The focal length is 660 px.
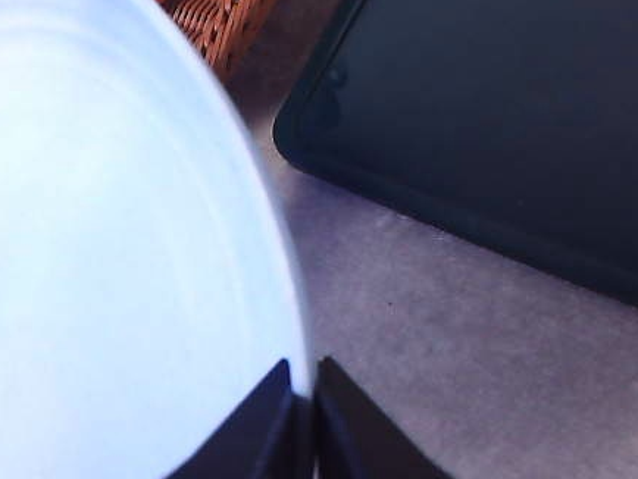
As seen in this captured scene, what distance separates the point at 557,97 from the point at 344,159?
0.111m

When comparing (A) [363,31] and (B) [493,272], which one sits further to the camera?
(A) [363,31]

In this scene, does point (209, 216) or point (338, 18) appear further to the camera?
point (338, 18)

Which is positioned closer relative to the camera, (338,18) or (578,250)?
(578,250)

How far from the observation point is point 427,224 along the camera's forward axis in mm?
334

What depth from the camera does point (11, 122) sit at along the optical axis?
0.160 m

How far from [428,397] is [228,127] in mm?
234

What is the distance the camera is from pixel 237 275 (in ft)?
0.435

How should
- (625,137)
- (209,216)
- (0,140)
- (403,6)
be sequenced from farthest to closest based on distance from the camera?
(403,6)
(625,137)
(0,140)
(209,216)

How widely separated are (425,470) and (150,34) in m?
0.088

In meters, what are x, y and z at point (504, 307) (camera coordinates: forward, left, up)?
(0.309, -0.086, -0.031)

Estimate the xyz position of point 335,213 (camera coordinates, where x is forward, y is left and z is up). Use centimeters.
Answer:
(35.3, -0.9, 1.4)

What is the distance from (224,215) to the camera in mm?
132

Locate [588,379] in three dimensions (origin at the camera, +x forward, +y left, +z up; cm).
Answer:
(28.8, -11.5, -6.0)

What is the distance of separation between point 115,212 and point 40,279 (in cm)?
3.1

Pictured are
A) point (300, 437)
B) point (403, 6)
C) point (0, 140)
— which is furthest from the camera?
point (403, 6)

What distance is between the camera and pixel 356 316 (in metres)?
0.331

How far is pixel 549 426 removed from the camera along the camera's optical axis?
11.31 inches

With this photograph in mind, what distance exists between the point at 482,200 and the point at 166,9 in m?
0.247

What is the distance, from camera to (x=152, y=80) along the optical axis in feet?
0.438

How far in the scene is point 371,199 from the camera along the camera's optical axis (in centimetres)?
34.7

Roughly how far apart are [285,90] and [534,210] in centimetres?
16.1

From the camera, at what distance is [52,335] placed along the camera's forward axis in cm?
16.3
